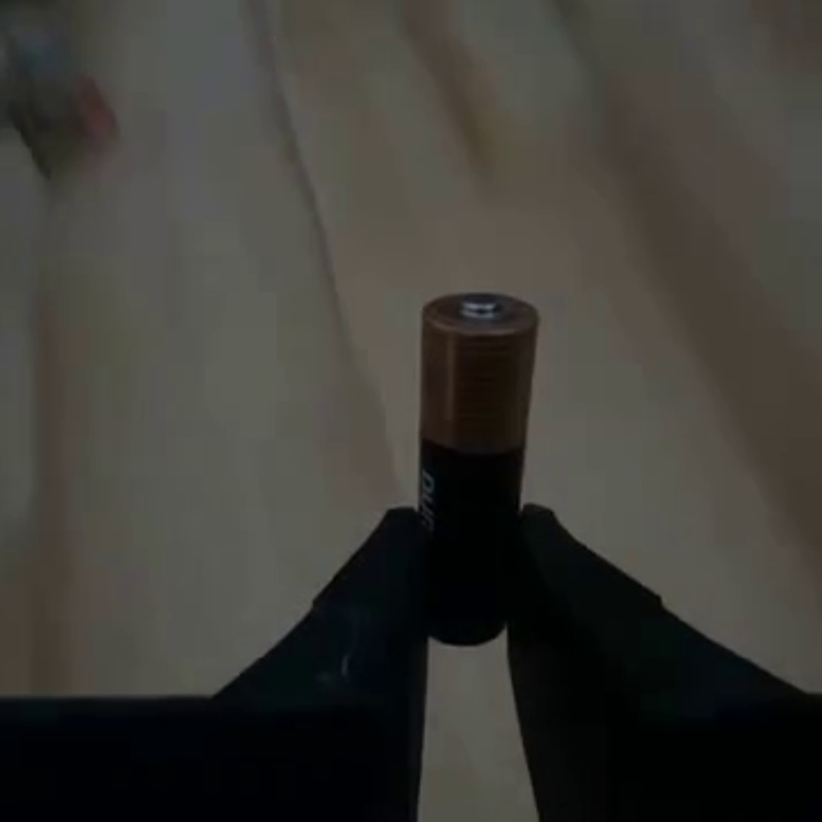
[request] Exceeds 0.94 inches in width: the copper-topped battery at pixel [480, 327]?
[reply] No
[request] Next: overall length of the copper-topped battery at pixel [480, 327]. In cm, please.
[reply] Looks like 2.0 centimetres.
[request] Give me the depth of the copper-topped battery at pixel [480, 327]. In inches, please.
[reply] Approximately 3.5 inches.
